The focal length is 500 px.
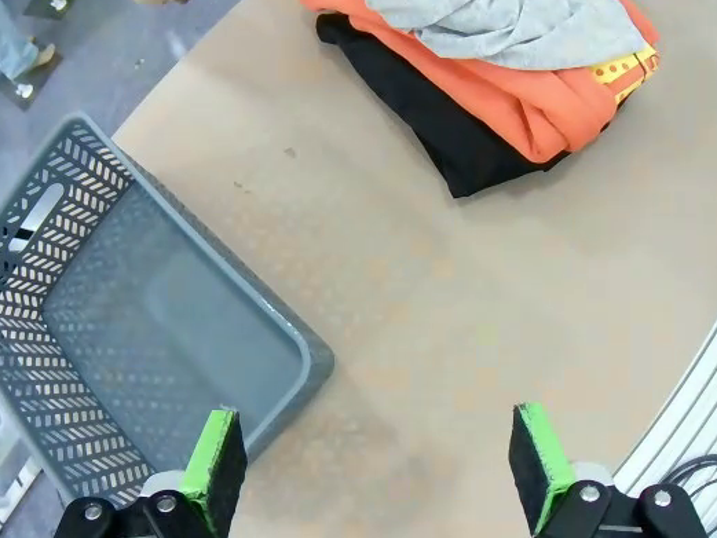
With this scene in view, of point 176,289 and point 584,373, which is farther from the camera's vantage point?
point 176,289

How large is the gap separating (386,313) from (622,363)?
0.210 metres

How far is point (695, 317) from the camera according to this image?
371 millimetres

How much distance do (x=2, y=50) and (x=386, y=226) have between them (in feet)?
6.275

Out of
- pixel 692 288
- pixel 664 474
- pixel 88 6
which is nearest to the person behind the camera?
pixel 692 288

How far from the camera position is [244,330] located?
0.431 m

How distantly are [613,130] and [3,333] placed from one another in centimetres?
60.9

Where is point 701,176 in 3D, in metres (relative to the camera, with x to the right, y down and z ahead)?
(0.327, -0.087, 0.390)

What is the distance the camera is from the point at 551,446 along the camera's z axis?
109 mm

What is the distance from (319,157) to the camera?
17.78 inches

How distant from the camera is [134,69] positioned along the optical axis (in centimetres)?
161.5

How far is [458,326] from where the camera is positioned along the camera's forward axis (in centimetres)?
40.5

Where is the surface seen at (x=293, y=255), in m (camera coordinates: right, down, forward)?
(-0.058, -0.012, 0.439)

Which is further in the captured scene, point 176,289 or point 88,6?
point 88,6

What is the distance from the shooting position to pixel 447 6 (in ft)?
1.008

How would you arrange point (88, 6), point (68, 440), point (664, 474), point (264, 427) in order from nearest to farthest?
point (264, 427)
point (68, 440)
point (664, 474)
point (88, 6)

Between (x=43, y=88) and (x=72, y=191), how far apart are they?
1798 millimetres

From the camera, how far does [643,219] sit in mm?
394

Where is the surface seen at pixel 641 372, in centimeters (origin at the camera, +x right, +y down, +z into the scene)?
(24.3, 9.0, 37.2)

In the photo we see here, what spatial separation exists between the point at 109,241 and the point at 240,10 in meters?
0.295

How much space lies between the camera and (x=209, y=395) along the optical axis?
0.426m

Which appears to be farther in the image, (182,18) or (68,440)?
(182,18)

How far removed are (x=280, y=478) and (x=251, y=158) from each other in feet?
0.973
